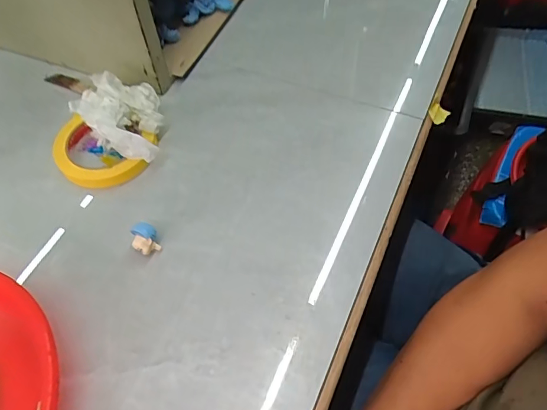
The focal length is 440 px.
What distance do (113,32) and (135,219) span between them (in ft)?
0.671

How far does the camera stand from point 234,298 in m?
0.387

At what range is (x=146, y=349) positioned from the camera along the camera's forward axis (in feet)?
1.193

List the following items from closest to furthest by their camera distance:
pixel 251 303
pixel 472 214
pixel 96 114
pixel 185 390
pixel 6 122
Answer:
pixel 185 390, pixel 251 303, pixel 96 114, pixel 6 122, pixel 472 214

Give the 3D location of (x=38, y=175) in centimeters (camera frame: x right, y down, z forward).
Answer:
(-24.6, -3.1, 46.6)

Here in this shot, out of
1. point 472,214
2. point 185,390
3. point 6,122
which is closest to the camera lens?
point 185,390

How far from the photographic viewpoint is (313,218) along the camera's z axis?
43.0 centimetres

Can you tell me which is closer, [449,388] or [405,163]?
[449,388]

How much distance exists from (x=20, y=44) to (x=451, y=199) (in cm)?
113.8

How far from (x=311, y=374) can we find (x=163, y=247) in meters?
0.174

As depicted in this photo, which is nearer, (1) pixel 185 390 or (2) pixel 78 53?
(1) pixel 185 390

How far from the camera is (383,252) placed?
41.7cm

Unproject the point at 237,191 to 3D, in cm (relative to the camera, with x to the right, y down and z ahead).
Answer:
(-3.6, -1.3, 44.5)

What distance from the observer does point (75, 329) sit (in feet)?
1.233

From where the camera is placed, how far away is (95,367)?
35.8cm

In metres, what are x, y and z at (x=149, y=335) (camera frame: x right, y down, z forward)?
(-0.103, 0.108, 0.370)

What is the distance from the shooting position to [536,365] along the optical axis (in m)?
0.362

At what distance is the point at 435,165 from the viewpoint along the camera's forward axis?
1226 mm

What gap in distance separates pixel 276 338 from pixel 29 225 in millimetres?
267

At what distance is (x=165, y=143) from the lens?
483mm

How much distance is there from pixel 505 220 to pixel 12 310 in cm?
70.9

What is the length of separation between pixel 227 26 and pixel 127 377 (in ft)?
1.441
